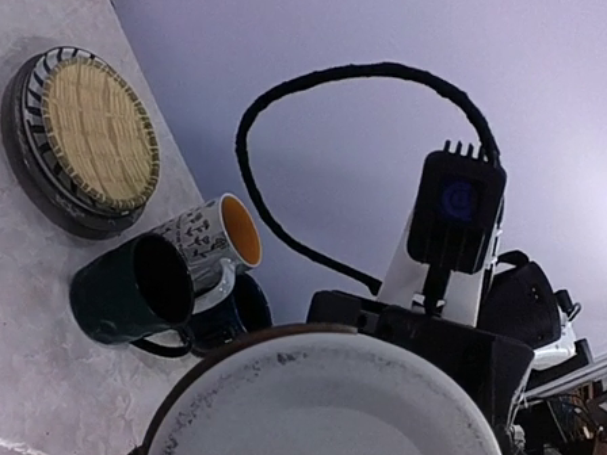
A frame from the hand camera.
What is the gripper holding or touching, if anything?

Not clear from this view.

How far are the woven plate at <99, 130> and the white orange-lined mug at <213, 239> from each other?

175 mm

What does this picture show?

It shows a tilted view of a pale surface with several mugs and a stack of round dishes topped by a woven-look one, beside black equipment with a cable and a large pale rounded object in the foreground.

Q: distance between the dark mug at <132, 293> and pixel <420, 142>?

524 mm

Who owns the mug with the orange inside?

The photo can't tell me who owns that mug.

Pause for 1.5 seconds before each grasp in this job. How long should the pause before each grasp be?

The pause before each grasp should be 1.5 seconds.

